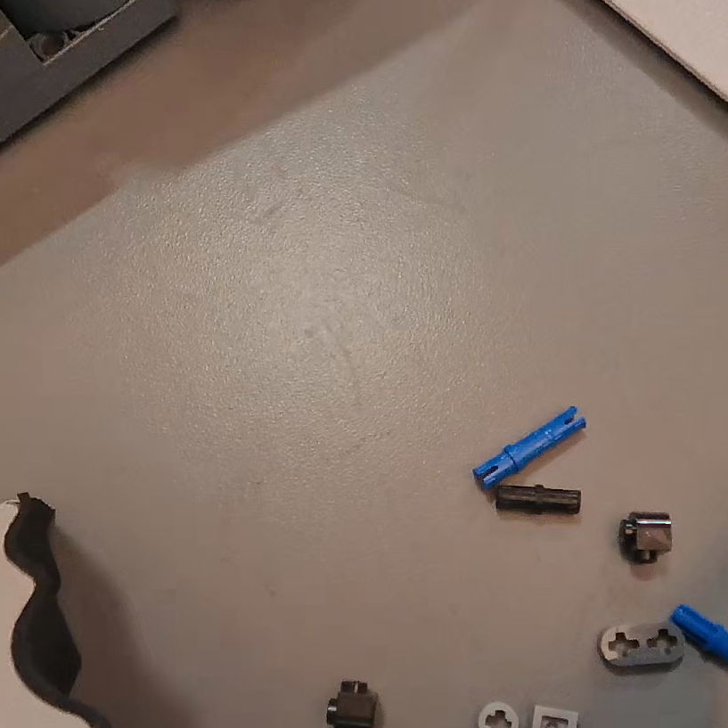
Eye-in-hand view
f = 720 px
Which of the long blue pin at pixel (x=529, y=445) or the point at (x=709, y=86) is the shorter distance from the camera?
long blue pin at pixel (x=529, y=445)
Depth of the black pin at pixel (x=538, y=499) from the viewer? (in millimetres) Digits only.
131
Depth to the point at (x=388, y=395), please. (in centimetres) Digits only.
14.8
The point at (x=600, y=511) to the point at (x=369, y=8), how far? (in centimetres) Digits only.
12.2
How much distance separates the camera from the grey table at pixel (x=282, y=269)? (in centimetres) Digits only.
16.1
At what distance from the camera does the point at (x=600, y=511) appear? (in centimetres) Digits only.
13.4
